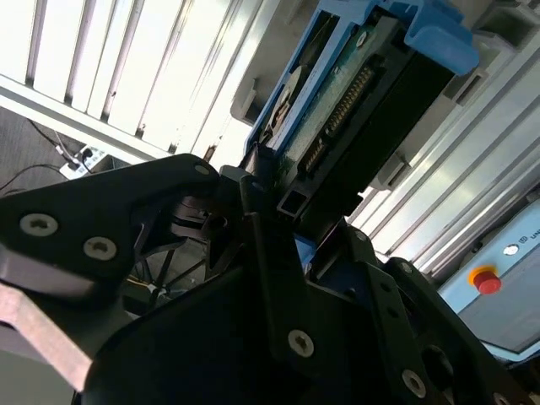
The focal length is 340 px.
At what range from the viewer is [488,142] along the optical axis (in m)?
0.377

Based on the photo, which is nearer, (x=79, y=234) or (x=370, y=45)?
(x=79, y=234)

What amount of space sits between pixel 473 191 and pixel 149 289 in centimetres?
113.5

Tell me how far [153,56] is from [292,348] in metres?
0.344

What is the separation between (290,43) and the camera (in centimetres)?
31.6

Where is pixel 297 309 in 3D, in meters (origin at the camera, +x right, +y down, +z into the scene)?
(0.006, 0.024, 0.073)

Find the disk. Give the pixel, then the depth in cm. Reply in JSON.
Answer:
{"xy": [337, 110], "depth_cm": 10.3}

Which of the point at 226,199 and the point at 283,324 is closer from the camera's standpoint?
the point at 283,324

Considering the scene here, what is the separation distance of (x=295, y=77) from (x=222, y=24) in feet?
0.618

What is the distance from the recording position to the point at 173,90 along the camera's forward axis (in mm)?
353

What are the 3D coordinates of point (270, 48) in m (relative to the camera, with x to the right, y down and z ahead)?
(0.002, -0.147, 0.322)

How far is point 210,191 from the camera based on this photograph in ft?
0.357

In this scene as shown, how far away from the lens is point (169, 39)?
12.84 inches

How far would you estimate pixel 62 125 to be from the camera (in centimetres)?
37.2

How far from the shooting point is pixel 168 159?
10.5 cm

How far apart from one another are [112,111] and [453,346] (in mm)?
379

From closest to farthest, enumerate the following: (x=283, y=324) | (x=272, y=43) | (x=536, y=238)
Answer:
1. (x=283, y=324)
2. (x=272, y=43)
3. (x=536, y=238)

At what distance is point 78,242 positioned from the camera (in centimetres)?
6.7
